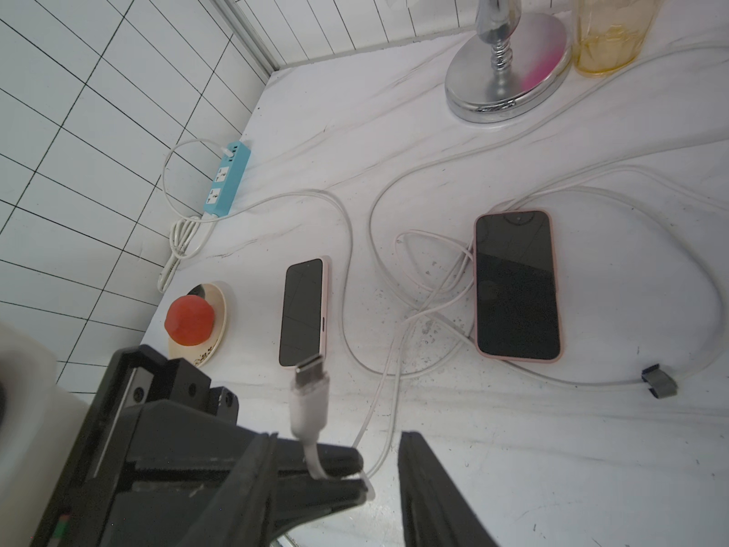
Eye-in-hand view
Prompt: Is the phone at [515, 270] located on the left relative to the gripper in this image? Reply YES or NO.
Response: NO

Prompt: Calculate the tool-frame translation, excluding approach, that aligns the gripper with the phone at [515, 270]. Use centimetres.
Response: Right by 18.1 centimetres / down by 5.1 centimetres

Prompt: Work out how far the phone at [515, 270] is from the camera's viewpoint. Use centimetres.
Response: Approx. 31.7 centimetres

